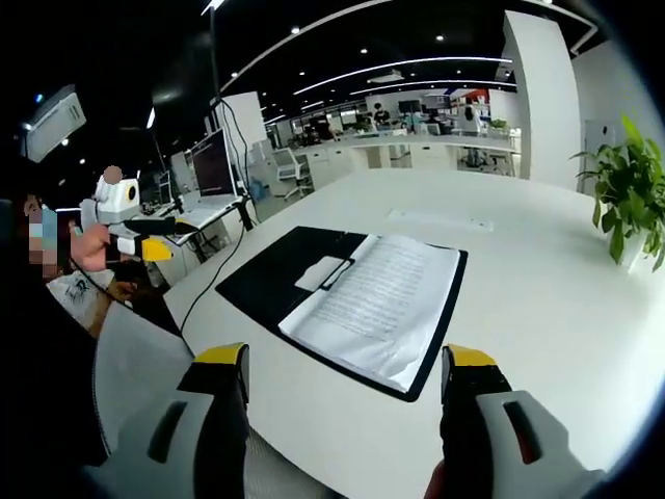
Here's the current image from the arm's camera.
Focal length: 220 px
| pixel (322, 364) camera range | 26.5 centimetres |
| pixel (353, 289) depth value | 36.1 centimetres |
| pixel (258, 126) distance to camera | 396.8 centimetres |
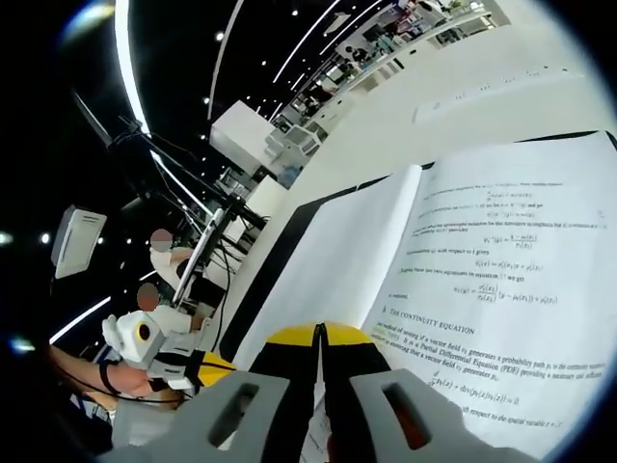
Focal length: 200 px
| pixel (281, 316) camera range | 20.7 centimetres |
| pixel (408, 134) depth value | 23.2 centimetres |
| pixel (269, 156) distance to camera | 406.5 centimetres |
